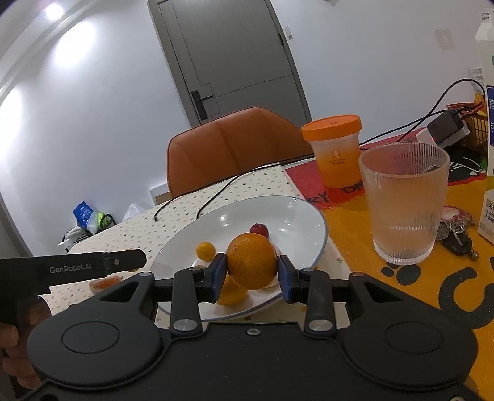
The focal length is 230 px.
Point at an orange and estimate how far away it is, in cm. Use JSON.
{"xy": [251, 255], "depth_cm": 13.1}
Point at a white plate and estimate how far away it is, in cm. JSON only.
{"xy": [297, 227], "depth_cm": 27.3}
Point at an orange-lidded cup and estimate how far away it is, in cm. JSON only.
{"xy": [332, 137], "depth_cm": 32.6}
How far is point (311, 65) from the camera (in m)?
1.256
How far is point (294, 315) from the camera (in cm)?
18.6
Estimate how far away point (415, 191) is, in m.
0.143
